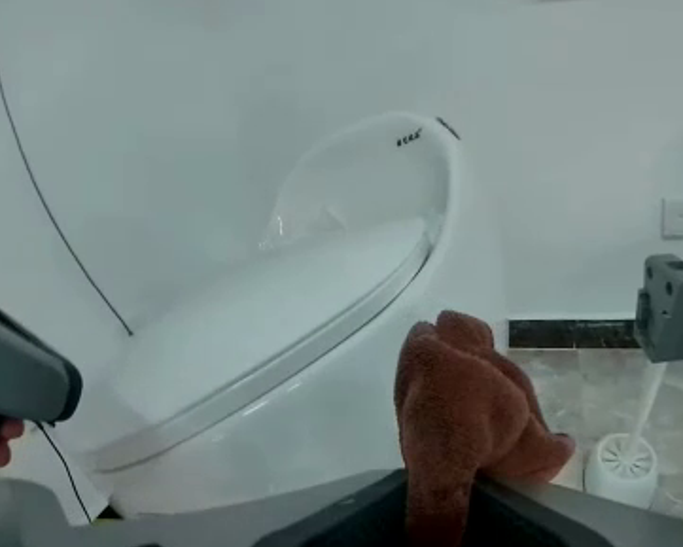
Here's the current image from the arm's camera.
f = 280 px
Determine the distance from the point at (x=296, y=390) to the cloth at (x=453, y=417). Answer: 12.2 centimeters
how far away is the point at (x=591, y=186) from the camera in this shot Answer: 46.8 centimeters
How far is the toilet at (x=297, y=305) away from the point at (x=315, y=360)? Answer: 5.2 centimeters
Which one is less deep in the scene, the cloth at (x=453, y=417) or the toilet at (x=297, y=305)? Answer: the cloth
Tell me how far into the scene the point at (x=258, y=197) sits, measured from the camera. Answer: 115.3 centimeters
